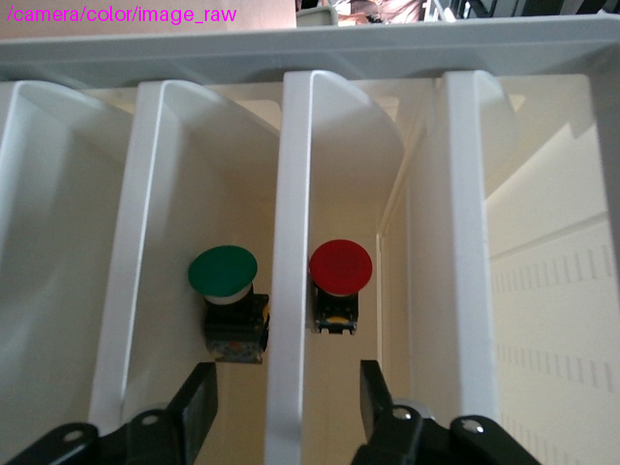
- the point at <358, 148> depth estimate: 214 millimeters
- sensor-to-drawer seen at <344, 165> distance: 232 millimeters
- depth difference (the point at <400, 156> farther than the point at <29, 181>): 48 millimeters
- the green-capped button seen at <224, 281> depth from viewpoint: 207 millimeters
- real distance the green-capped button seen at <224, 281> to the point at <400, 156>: 125 millimeters
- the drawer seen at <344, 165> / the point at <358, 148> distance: 20 millimeters
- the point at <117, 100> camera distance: 188 millimeters
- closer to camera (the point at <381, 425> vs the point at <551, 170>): the point at <381, 425>
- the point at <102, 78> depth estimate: 173 millimeters
